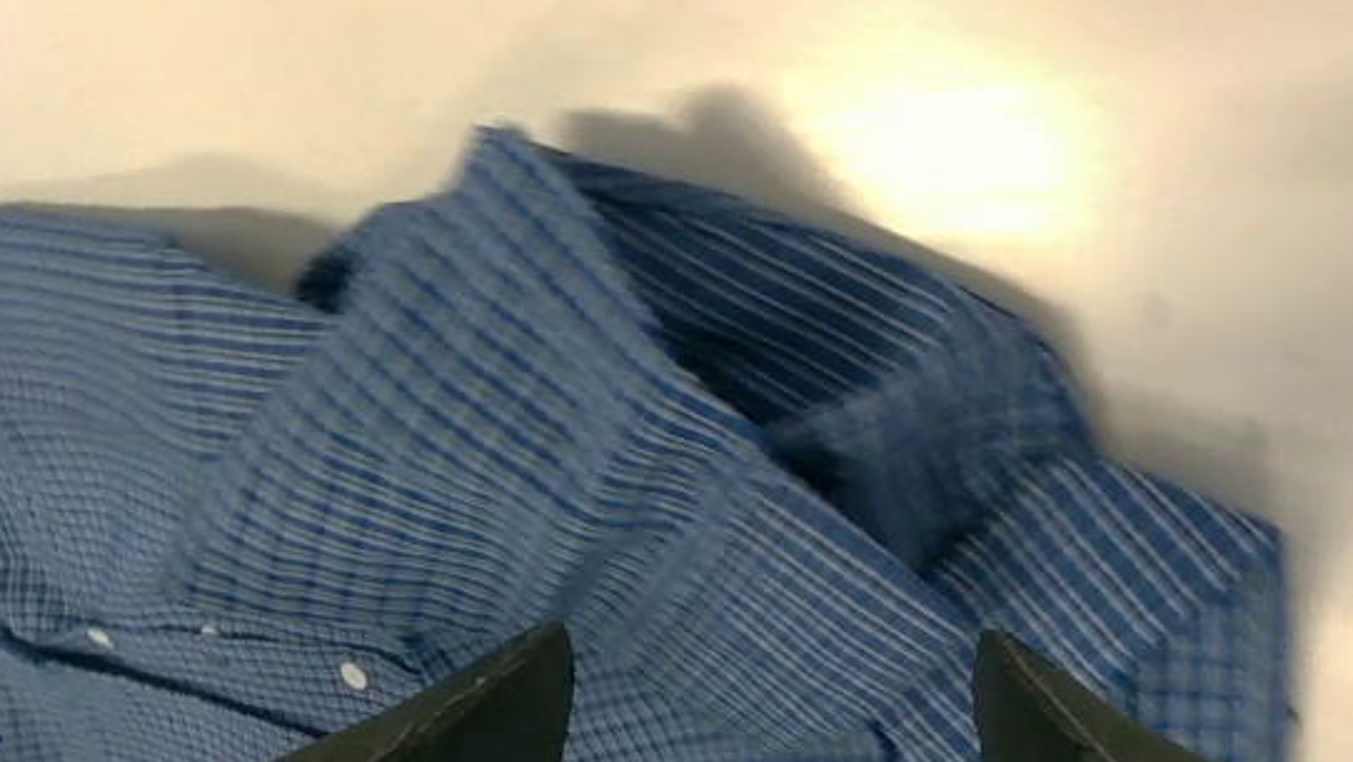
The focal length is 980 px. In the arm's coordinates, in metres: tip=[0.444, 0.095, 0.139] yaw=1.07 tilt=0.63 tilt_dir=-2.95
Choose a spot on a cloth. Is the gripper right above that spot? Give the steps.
Cloth: pixel (642, 408)
Where the gripper would land: (964, 457)
Error right in the picture ~ -0.059 m
Error up in the picture ~ 0.017 m
Picture right, in the arm's axes = (cos(yaw), sin(yaw)) = (cos(1.07), sin(1.07)) = (0.480, 0.877)
Picture up, in the arm's axes = (-sin(yaw), cos(yaw)) = (-0.877, 0.480)
Move = error right * picture right + error up * picture up = -0.059 * (0.480, 0.877) + 0.017 * (-0.877, 0.480) = (-0.043, -0.044) m
Goal = tip + move = (0.444, 0.095) + (-0.043, -0.044) = (0.401, 0.051) m
Distance to move = sqrt((-0.043)**2 + (-0.044)**2) = 0.062 m
Lined up (within 0.02 m)? 0.062 >= 0.02, so no
